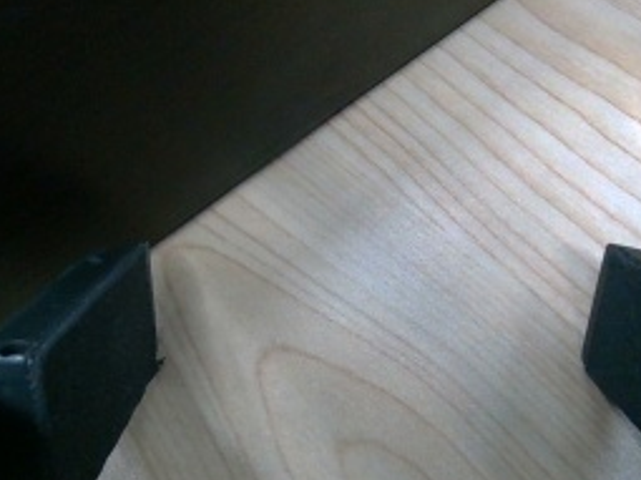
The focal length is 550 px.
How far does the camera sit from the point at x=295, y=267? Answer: Estimated at 11 cm.
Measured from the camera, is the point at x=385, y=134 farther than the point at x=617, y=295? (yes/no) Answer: yes
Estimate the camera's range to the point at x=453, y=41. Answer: 14 cm.
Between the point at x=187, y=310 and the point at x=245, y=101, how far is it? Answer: ~4 cm
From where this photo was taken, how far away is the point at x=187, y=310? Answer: Looks like 11 cm.
